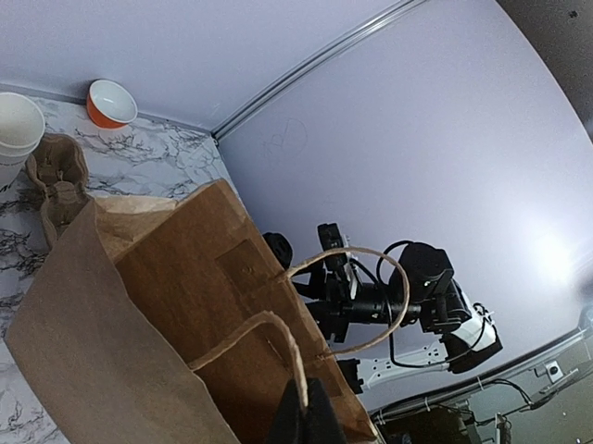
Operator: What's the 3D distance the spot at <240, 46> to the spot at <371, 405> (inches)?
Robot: 41.3 inches.
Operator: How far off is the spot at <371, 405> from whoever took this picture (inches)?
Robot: 32.8 inches.
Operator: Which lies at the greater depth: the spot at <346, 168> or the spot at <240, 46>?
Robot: The spot at <346, 168>.
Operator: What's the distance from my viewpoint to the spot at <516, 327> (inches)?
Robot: 26.4 inches.
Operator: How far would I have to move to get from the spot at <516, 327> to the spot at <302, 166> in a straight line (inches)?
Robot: 29.4 inches.
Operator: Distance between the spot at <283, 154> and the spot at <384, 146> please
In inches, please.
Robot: 11.5 inches.
